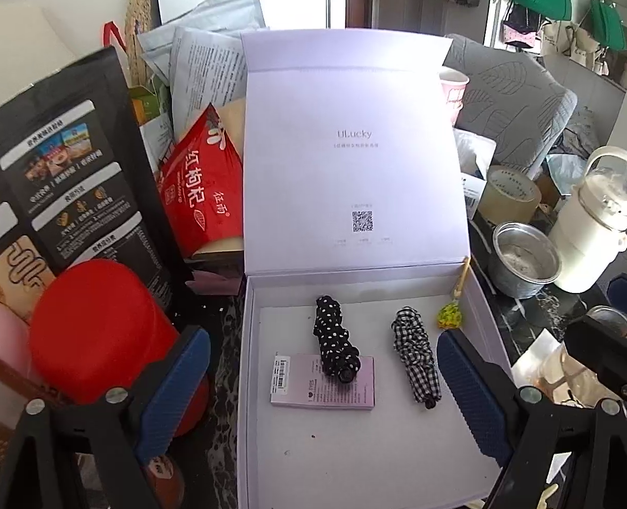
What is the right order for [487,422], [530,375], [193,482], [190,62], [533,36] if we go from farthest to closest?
1. [533,36]
2. [190,62]
3. [530,375]
4. [193,482]
5. [487,422]

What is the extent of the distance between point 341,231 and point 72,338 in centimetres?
23.9

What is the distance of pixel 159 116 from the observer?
0.405m

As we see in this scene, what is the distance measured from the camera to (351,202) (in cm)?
29.7

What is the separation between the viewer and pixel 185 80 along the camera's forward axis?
1.209ft

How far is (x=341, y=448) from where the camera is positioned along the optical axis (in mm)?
235

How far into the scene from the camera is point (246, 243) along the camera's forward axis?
0.961ft

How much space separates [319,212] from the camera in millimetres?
296

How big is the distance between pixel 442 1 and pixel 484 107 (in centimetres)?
203.3

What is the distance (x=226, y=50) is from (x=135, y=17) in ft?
0.618

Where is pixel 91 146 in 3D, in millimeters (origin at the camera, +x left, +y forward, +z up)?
(167, 185, 79)

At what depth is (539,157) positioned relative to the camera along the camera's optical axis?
461 millimetres

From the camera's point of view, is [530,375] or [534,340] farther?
[534,340]

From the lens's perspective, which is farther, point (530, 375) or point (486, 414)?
point (530, 375)

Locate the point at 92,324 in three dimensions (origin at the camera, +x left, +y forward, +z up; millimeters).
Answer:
(132, 153, -43)

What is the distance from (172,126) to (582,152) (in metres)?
2.043

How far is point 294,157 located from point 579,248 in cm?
34.3

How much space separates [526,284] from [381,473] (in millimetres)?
243

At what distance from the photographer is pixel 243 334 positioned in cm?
25.4

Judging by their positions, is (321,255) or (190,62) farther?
(190,62)

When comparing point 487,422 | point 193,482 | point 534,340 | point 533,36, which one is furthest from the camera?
point 533,36

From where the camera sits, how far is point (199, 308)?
1.108 feet

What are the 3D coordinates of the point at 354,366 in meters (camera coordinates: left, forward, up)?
(-0.034, 0.251, -0.093)
